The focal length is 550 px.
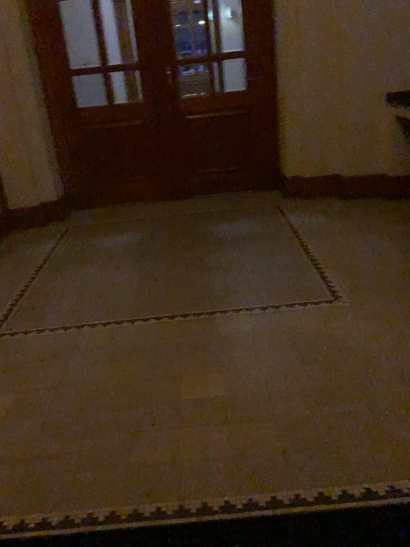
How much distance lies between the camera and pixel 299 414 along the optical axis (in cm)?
233

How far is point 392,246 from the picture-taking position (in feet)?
13.2

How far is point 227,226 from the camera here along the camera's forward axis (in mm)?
4911

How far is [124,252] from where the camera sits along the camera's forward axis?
14.8ft

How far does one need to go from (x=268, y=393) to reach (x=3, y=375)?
1.38 metres

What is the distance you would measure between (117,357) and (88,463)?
0.81 meters

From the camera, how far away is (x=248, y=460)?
209 centimetres

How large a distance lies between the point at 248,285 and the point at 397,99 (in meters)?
2.47

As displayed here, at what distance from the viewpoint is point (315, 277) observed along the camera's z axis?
3643 millimetres

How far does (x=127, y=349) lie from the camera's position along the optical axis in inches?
117

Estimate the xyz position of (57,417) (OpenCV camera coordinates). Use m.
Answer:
(-0.66, 0.64, 2.45)

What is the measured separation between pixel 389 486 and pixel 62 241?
12.3ft

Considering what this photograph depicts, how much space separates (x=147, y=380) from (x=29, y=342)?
904mm

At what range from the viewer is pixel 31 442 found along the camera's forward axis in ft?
7.55

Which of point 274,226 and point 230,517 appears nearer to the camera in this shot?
point 230,517

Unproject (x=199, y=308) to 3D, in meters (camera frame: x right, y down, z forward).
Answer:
(-0.03, 0.22, 3.37)

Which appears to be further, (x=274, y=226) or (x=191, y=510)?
(x=274, y=226)

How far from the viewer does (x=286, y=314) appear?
10.5 ft

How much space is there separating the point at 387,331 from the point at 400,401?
2.00 feet

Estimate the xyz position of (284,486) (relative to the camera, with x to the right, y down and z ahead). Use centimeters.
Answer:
(28, 75, 195)
